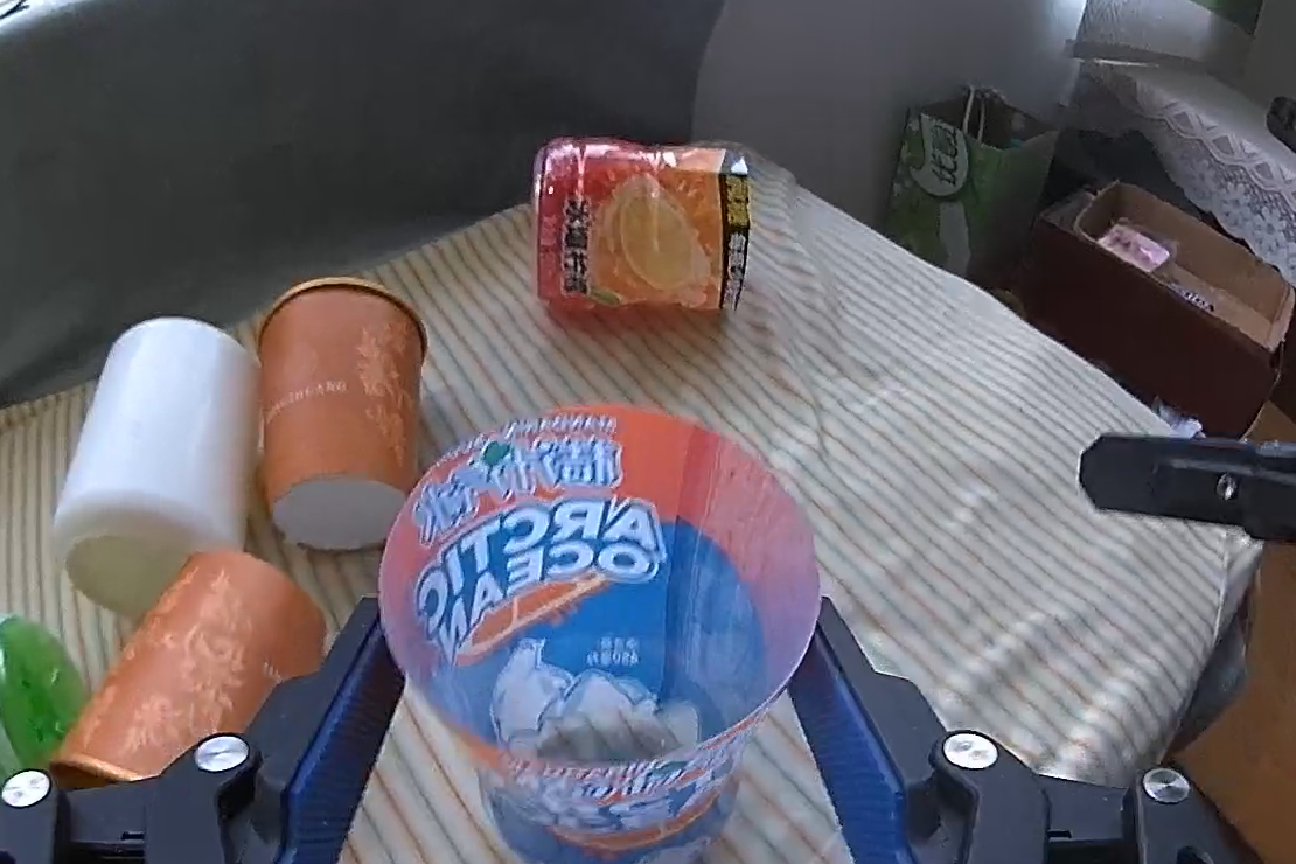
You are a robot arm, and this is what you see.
Which border of the frame, left or right, lies nearest the striped cloth @ (903,465)?
Right
A shout from the camera bounces off each object. Which of the white cup @ (160,452) or the red cup @ (638,230) sends its echo back quicker?
The white cup
Splitting the image down the middle and listing items per half, on which half's list, left or right, does the striped cloth @ (903,465) appear?
Right
Would a gripper starting at the right edge of the image have more or less risk of hitting the orange cup @ (340,413) than one at the left edge?
Less
Suppose someone pokes the grey cushion @ (258,113) so it slides right in the picture; does it go away from the centre or toward the centre of the frame?
Toward the centre
